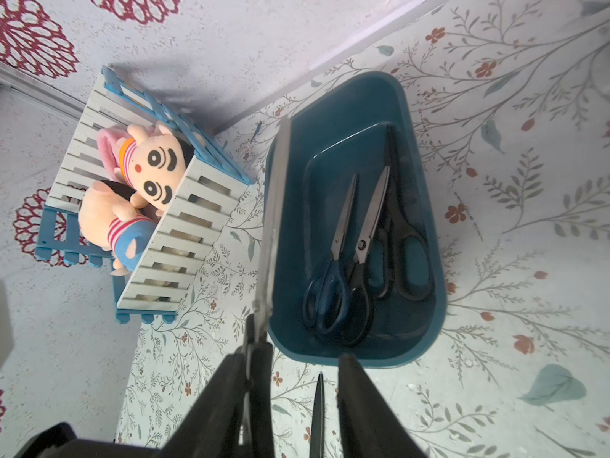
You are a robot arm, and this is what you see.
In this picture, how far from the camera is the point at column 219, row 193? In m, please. 0.413 meters or so.
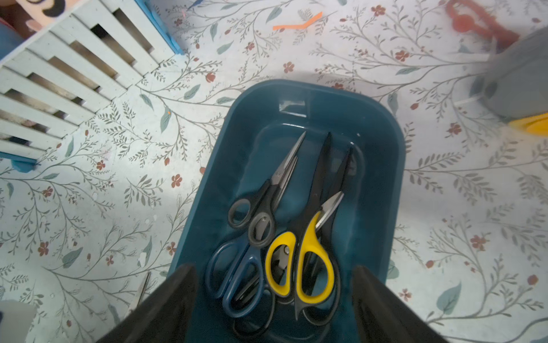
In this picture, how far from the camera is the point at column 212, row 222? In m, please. 0.207 meters or so.
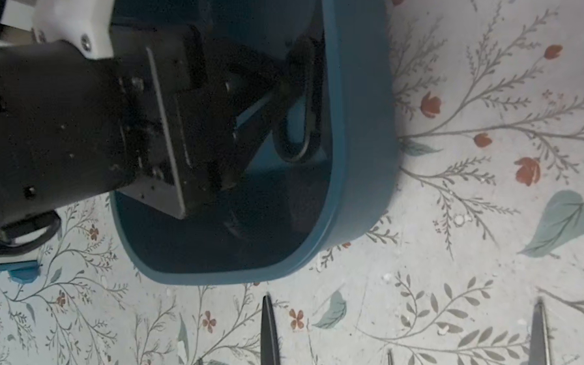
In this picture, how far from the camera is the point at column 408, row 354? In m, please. 0.211 meters or so.
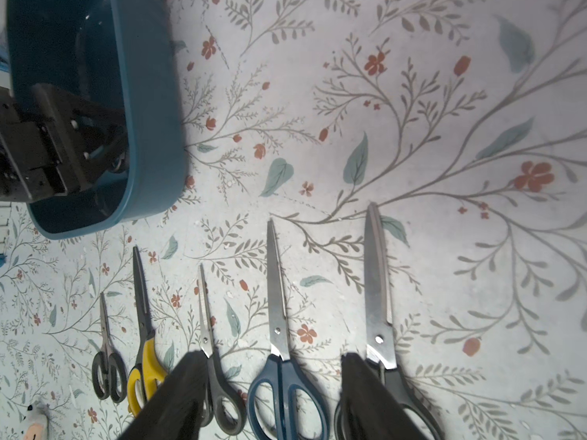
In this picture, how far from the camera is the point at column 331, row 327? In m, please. 0.196 meters or so.
